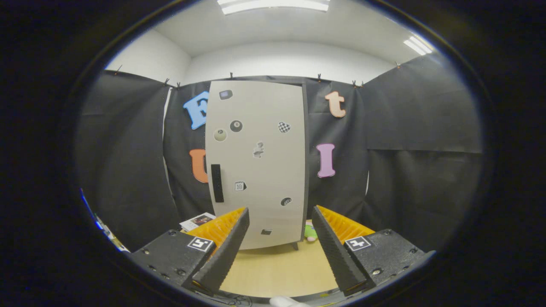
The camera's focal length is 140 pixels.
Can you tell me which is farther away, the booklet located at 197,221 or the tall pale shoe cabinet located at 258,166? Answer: The booklet
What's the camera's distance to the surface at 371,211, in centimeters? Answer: Around 93.6 centimeters
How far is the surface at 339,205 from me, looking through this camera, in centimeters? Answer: Around 109.8 centimeters
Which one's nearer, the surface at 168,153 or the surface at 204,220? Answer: The surface at 204,220
